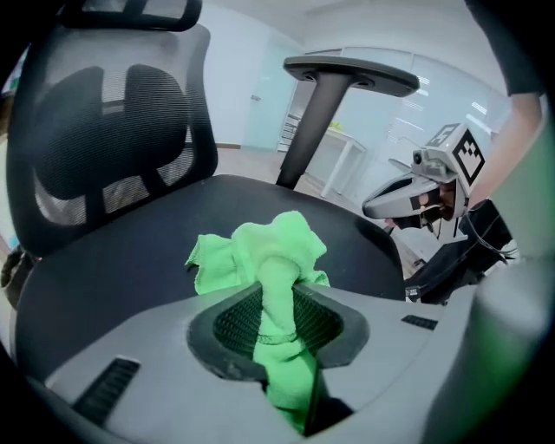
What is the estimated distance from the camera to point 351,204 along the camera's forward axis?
67.43 inches

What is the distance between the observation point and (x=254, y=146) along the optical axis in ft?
8.105

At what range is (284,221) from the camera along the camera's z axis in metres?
0.109

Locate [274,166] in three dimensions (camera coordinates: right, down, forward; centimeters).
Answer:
(-3.1, -87.6, 203.6)

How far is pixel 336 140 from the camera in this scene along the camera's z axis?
1.658m

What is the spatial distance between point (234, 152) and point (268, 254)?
2.505 meters

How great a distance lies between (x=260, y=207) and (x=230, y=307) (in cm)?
14.9

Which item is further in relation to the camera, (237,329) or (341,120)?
(341,120)

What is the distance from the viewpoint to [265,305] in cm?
9.6

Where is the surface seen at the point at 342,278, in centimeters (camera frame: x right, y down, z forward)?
(7.0, 6.1, 12.2)

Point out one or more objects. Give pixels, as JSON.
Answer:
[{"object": "mesh backrest", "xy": [105, 146]}]

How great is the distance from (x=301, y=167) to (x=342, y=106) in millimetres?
2251

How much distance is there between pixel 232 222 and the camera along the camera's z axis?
166mm

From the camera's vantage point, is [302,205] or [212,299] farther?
[302,205]

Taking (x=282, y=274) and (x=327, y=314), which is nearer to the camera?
(x=327, y=314)

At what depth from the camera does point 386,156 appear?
1269 millimetres

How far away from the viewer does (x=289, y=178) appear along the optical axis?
278 mm

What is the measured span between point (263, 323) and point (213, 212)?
0.489ft
